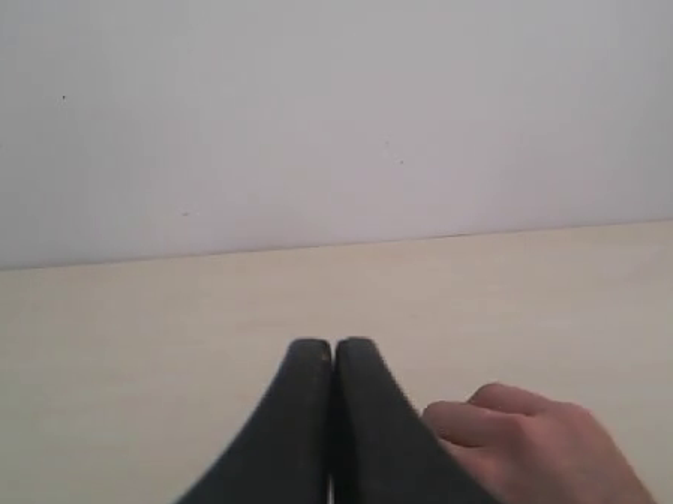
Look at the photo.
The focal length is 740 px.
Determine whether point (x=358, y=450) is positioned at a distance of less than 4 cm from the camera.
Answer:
no
